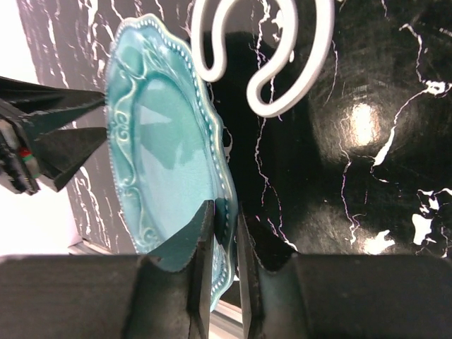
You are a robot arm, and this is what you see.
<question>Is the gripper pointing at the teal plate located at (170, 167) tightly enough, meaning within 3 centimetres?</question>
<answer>no</answer>
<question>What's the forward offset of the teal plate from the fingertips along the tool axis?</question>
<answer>about 5.5 centimetres</answer>
